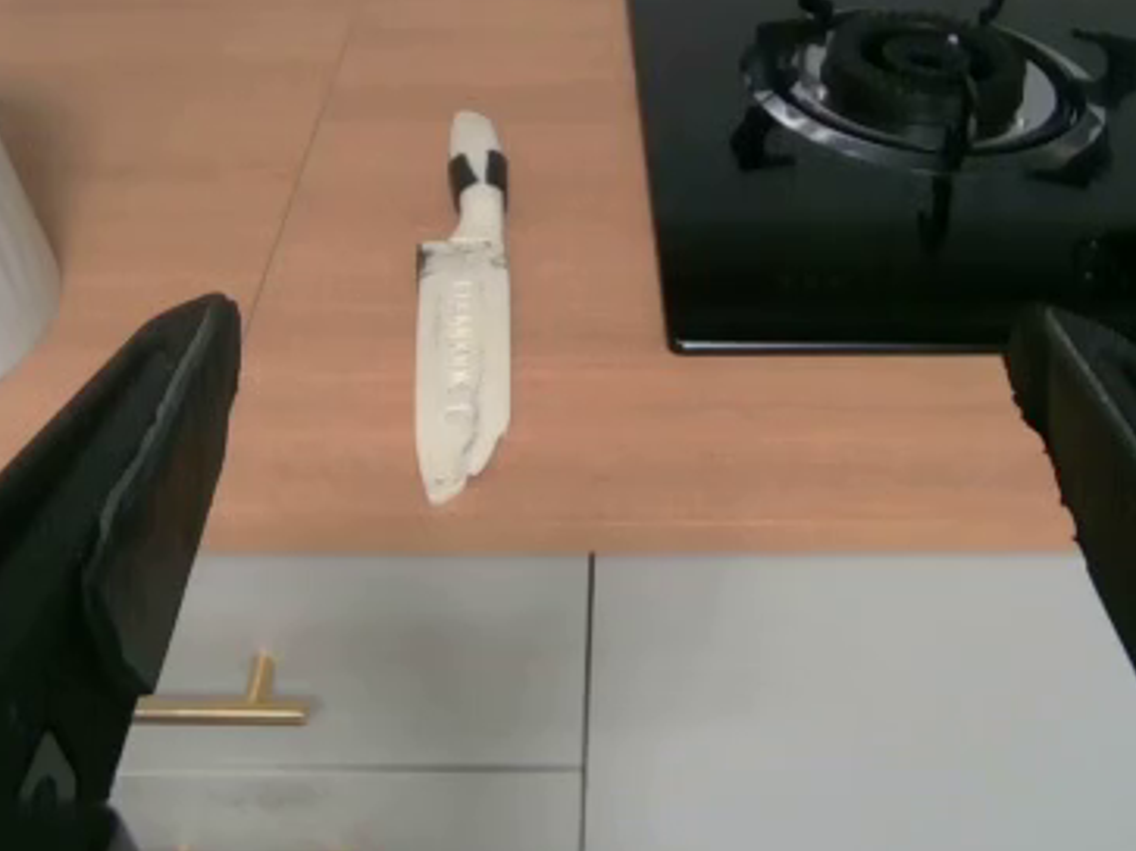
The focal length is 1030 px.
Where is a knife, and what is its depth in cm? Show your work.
Position in the image: (458, 264)
Edge pixels: (417, 308), (508, 308)
Size in pixels = 508 - 417 = 91 px
Actual size ~ 4.2 cm
Depth = focal length * actual size / size in pixels = 1030 * 4.2 / 91 = 47.5 cm
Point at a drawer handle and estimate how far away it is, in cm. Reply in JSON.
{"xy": [258, 711], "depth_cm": 48.6}
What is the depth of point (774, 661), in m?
0.506
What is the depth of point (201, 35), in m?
0.688
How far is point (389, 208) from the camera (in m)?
0.549
